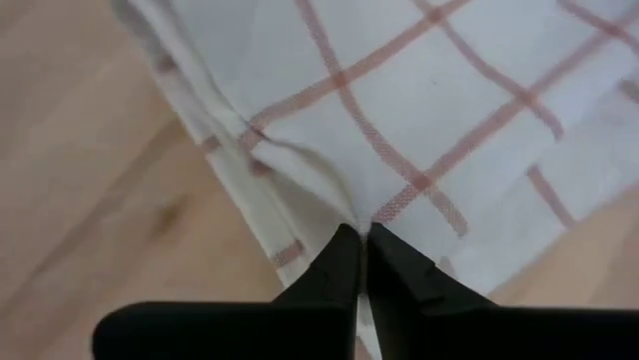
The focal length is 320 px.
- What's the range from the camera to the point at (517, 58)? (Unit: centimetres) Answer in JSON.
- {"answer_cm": 16.2}
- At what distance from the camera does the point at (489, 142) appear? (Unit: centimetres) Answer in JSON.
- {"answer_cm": 15.5}
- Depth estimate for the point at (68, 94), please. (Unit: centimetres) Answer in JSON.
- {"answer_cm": 15.0}
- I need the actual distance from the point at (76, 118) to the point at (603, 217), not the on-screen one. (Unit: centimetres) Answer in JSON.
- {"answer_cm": 27.2}
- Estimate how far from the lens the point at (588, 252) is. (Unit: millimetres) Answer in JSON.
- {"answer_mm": 171}
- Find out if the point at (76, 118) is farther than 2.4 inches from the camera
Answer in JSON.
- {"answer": true}
